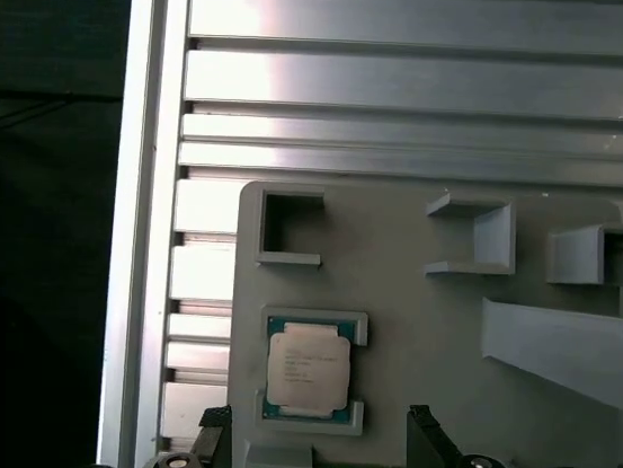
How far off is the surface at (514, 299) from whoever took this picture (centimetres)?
25.6 centimetres

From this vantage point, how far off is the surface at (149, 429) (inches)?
9.9 inches

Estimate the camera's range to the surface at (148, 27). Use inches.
10.7 inches

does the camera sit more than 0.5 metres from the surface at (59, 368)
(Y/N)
Y

